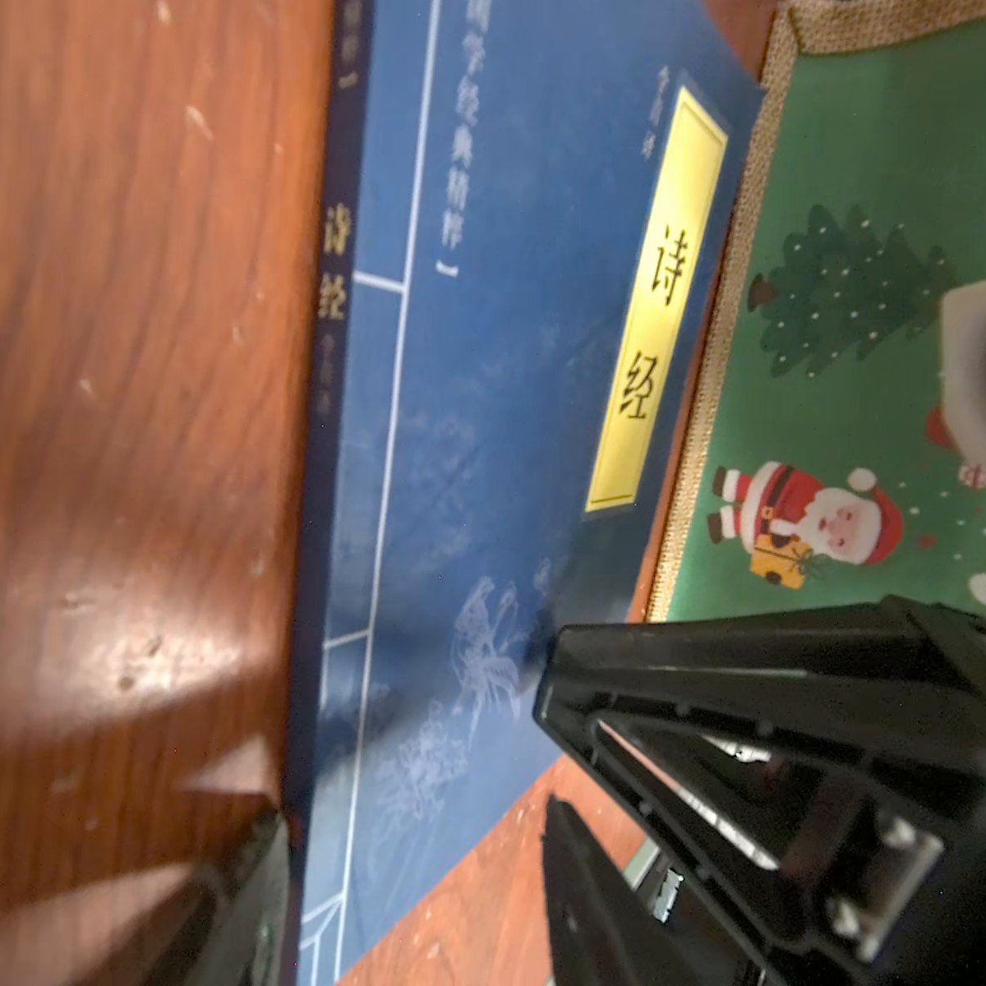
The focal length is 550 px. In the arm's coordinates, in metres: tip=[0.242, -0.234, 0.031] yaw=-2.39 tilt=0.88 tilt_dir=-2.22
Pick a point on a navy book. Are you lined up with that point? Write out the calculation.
Navy book: at (539, 135)
Where the gripper would land, going straight down: (366, 775)
Error right in the image ≈ 0.041 m
Error up in the image ≈ 0.104 m
Image right, in the arm's axes = (cos(yaw), sin(yaw)) = (cos(-2.39), sin(-2.39)) = (-0.731, -0.683)
Image up, in the arm's axes = (-sin(yaw), cos(yaw)) = (0.683, -0.731)
Move = error right · image right + error up · image up = 0.041 · (-0.731, -0.683) + 0.104 · (0.683, -0.731) = (0.041, -0.104) m
Goal = tip + move = (0.242, -0.234) + (0.041, -0.104) = (0.283, -0.338) m
Distance to move = √(0.041² + (-0.104)²) = 0.112 m
Lined up (within 0.02 m)? 0.112 ≥ 0.02, so no
